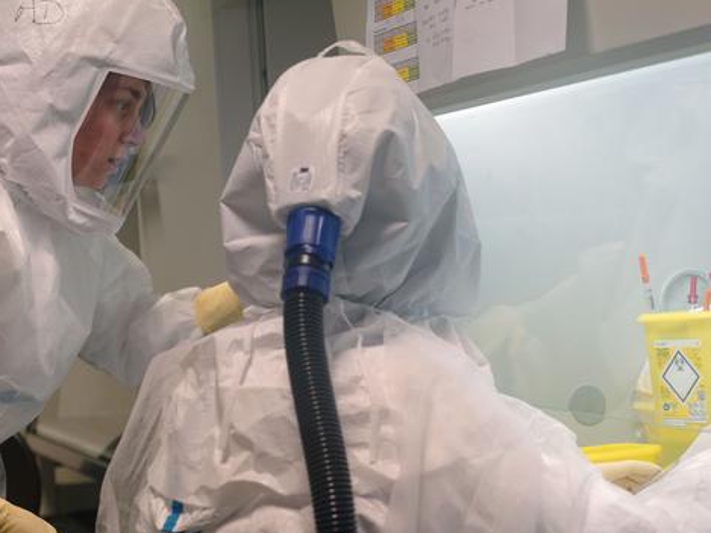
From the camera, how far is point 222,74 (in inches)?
73.9

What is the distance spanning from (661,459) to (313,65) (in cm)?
76

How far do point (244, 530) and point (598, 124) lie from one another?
100cm

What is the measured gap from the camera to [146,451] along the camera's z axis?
40.5 inches

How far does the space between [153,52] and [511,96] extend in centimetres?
60

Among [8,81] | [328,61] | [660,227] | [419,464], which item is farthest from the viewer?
[660,227]

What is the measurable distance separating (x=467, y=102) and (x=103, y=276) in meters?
0.70

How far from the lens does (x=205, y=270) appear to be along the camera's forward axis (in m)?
1.94

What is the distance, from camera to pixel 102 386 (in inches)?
89.4

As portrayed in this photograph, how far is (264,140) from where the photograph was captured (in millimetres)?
890

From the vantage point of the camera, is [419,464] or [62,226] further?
[62,226]

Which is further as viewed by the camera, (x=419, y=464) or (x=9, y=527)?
(x=9, y=527)

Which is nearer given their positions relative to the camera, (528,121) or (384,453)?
(384,453)

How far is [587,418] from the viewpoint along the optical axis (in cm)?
140

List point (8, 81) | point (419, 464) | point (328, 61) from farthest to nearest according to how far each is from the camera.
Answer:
point (8, 81) → point (328, 61) → point (419, 464)

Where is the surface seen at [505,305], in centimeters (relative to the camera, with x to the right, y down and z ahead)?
(29, 7, 164)

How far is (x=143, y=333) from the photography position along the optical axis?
1534 millimetres

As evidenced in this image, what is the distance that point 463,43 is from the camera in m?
1.38

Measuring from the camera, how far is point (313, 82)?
902mm

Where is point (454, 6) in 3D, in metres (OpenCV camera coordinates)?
(0.16, -0.42, 1.39)

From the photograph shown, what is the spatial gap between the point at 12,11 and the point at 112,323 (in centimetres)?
58

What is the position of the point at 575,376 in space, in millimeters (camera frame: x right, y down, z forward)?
(387, 193, 1509)

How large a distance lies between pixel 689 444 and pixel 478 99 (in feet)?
2.11
